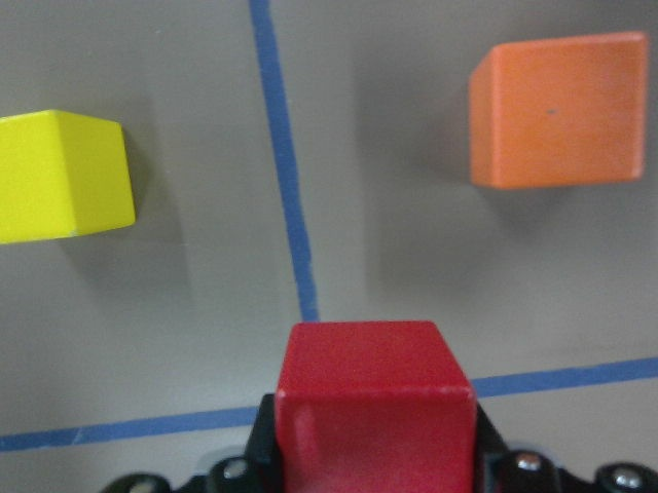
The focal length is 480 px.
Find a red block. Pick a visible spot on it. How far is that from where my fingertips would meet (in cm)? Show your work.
Where the fingertips would meet: pixel (366, 419), depth: about 16.0 cm
Red block: pixel (375, 401), depth: about 11.7 cm
Ahead = object depth - fingertip depth = 11.7 - 16.0 = -4.3 cm
Right of the fingertips: about -0.1 cm
Down from the fingertips: about -2.0 cm
Total distance = sqrt(ahead^2 + right^2 + down^2) = sqrt((-4.3)^2 + (-0.1)^2 + (-2.0)^2) = 4.7 cm
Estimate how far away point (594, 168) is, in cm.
16.3
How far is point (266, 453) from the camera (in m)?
0.12
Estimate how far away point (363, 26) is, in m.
0.21
